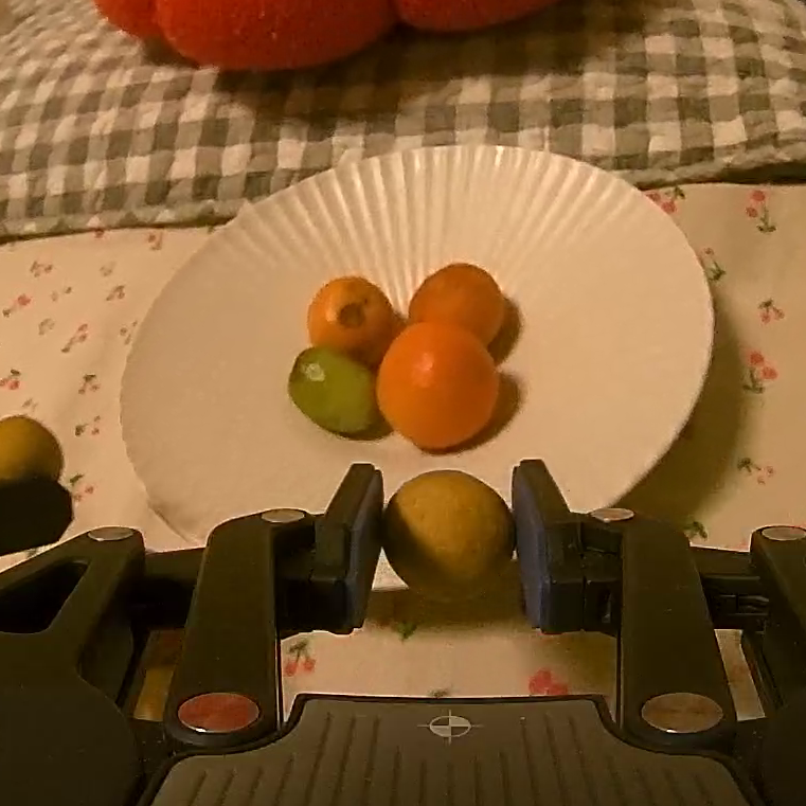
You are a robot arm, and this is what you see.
<question>Horizontally in the photo, is the path from the green fruit at <330, 389> to the white fluted paper plate at <607, 288> to the right or to the left?
Options: left | right</question>
<answer>right</answer>
<question>The white fluted paper plate at <607, 288> is where the similar yellow fruit at <13, 446> needs to go. Does it have to move closer to the camera or farther from the camera?
Options: farther | closer</question>
<answer>farther</answer>
<question>width of the green fruit at <330, 389> more than 2 cm?
Options: No | Yes</question>
<answer>Yes</answer>
<question>Which side of the green fruit at <330, 389> is the similar yellow fruit at <13, 446> on in the image, left or right?
Options: left | right</question>
<answer>left</answer>
<question>What is the depth of the similar yellow fruit at <13, 446> relative to the green fruit at <330, 389>, as seen from the camera: farther or closer?
Options: closer | farther</question>
<answer>closer</answer>
